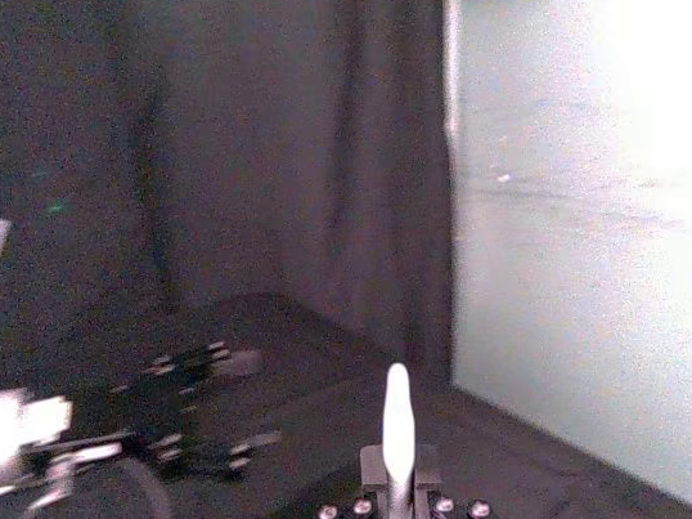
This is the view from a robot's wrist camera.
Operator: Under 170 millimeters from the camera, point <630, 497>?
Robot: No
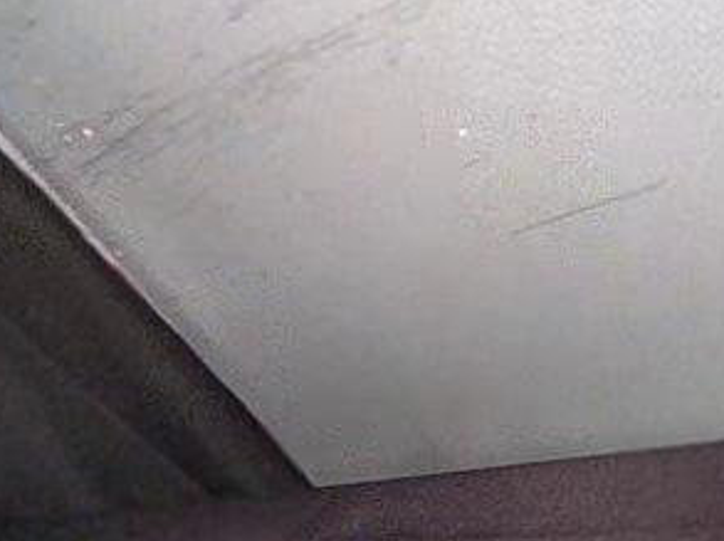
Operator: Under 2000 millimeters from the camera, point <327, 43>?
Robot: Yes
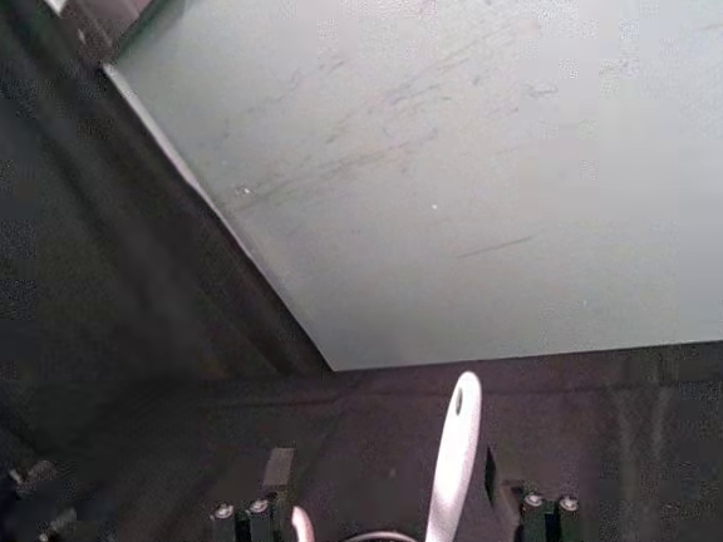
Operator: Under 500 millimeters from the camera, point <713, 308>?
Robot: No
